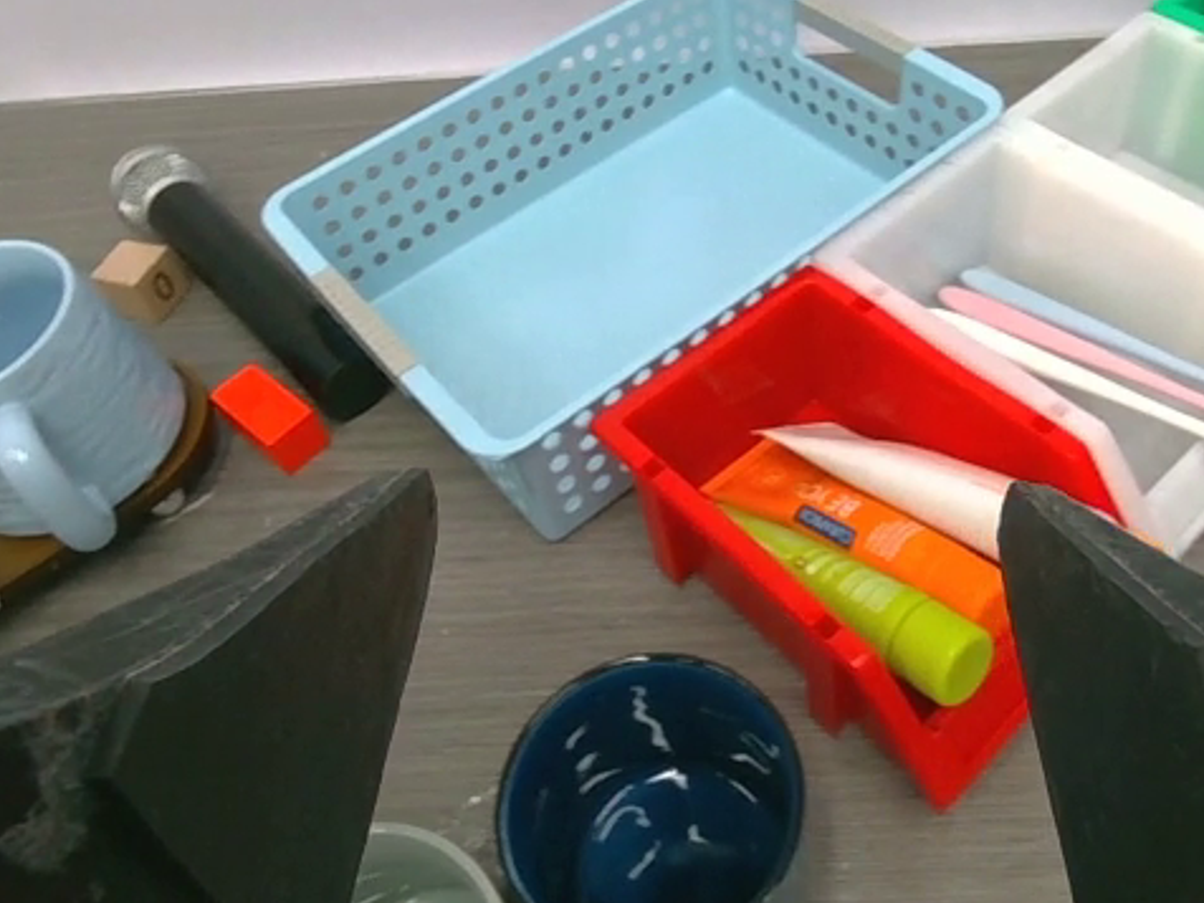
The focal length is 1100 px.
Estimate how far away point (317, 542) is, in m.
0.12
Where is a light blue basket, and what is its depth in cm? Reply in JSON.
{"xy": [562, 221], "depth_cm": 60.2}
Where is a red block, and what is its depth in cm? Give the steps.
Pixel: (271, 416)
Edges: (234, 377), (314, 457)
Apparent size = √((314 − 234)² + (457 − 377)²) = 113 px
Physical size ≈ 5.5 cm
Distance = focal length × physical size / apparent size = 1100 × 5.5 / 113 = 53.5 cm
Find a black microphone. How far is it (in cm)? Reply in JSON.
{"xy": [160, 190], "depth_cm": 58.9}
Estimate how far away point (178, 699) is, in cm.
8.4
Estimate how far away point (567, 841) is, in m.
0.34
